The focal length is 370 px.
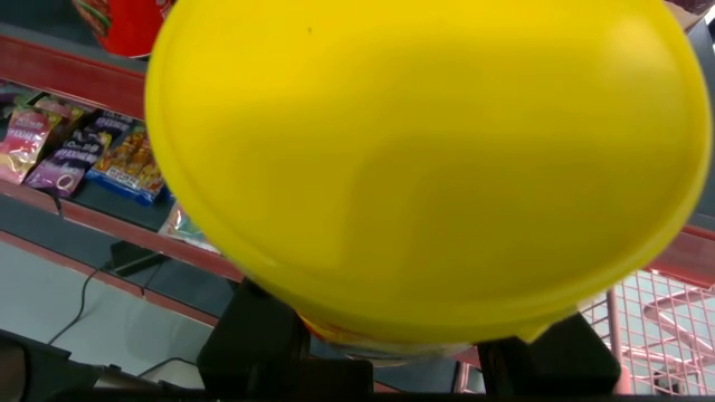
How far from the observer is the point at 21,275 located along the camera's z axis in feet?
3.909

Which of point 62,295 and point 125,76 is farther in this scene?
point 62,295

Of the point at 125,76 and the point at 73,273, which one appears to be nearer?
the point at 125,76

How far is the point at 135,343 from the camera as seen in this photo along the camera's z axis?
3.566 feet

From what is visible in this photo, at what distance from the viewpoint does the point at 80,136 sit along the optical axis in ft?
2.562

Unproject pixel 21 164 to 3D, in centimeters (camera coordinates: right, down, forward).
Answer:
(-67.3, -7.8, 74.8)

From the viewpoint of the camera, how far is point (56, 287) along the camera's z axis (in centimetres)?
117.1

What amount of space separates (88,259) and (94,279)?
0.456ft

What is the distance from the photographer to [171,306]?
1026 millimetres

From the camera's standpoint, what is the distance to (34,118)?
0.785m

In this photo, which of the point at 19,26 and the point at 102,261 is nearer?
the point at 19,26

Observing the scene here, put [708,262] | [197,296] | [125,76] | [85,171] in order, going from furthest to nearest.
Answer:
[197,296], [85,171], [125,76], [708,262]

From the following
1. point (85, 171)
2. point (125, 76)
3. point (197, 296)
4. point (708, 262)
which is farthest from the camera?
point (197, 296)

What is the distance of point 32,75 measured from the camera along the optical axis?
32.7 centimetres

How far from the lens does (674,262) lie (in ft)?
0.777

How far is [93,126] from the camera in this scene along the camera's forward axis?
0.795 metres

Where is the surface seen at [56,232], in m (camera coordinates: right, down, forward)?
(-0.896, 0.091, 1.111)

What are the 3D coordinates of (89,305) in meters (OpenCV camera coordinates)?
(-0.818, 0.320, 1.142)

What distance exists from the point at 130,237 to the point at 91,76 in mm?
482

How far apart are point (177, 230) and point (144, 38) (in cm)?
46.5

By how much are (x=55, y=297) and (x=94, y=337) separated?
0.201 m

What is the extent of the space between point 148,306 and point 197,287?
0.229 metres

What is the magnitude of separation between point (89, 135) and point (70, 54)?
579mm
